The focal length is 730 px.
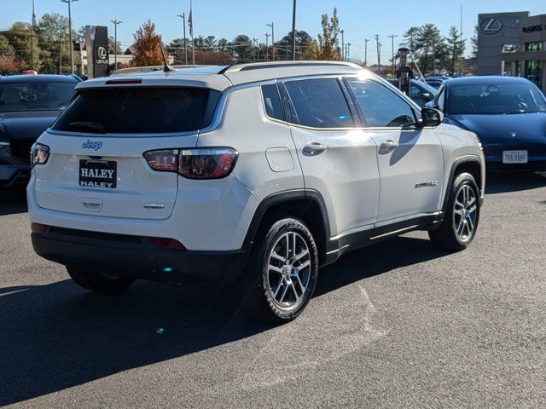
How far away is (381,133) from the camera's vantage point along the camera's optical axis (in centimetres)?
598

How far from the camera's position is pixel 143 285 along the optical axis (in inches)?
243

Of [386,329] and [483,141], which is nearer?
[386,329]

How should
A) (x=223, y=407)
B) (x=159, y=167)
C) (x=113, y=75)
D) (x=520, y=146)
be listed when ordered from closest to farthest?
(x=223, y=407)
(x=159, y=167)
(x=113, y=75)
(x=520, y=146)

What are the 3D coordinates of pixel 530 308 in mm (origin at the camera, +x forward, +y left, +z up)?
(5371, -1905, -774)

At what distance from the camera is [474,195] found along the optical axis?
291 inches

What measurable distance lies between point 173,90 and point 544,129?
847 cm

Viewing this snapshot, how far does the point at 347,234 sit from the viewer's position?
5598 millimetres

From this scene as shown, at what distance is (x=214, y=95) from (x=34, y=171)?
1483 millimetres

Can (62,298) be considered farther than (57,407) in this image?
Yes

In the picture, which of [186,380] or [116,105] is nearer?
[186,380]

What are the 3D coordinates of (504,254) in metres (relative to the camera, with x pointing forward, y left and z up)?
(7.11, -2.27, -0.49)

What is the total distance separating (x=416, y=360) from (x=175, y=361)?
1.47 meters

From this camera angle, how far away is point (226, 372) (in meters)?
4.26

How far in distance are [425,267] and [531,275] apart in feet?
3.02

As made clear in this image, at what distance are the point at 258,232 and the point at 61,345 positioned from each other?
58.4 inches

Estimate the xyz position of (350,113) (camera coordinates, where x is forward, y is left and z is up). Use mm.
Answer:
(5727, -610, 717)

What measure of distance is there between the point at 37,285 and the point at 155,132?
7.52 feet

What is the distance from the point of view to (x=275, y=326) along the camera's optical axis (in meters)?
5.06

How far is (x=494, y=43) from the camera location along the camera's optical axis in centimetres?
7925

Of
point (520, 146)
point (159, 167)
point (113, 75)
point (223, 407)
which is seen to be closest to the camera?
point (223, 407)

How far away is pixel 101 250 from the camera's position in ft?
15.4

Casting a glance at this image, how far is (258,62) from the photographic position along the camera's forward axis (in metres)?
5.38
